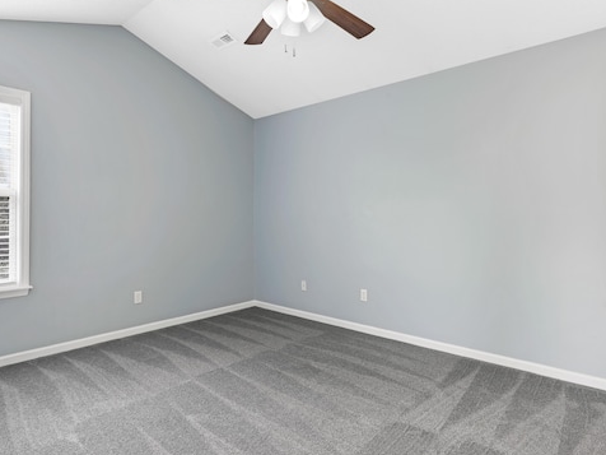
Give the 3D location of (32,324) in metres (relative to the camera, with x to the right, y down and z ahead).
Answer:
(-2.36, 0.84, 3.27)

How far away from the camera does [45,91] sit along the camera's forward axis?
3.25 meters

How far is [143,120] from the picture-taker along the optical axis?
397 cm

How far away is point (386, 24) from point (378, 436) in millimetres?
2985

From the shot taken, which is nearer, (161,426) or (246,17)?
(161,426)

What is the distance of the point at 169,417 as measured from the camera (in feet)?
7.99

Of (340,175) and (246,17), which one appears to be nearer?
(246,17)

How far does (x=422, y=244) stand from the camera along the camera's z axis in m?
3.78

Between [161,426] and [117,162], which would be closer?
[161,426]

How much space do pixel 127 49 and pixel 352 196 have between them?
2811mm

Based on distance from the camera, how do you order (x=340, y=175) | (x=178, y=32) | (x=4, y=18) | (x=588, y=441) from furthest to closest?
1. (x=340, y=175)
2. (x=178, y=32)
3. (x=4, y=18)
4. (x=588, y=441)

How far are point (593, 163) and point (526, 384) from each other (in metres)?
1.69

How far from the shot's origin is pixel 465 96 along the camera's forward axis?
3470 millimetres

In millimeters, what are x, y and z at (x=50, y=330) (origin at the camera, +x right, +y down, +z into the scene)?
(-2273, 921, 3383)

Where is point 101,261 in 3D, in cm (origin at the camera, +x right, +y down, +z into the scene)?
(-199, 33, 370)

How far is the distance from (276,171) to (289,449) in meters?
3.44

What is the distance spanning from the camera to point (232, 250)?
195 inches

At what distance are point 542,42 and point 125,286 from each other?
4.30 m

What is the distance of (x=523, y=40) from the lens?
307cm

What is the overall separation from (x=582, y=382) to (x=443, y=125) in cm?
229

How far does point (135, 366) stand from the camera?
3.18 meters

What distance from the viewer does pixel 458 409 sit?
262 cm

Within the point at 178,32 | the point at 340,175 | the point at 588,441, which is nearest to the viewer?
the point at 588,441
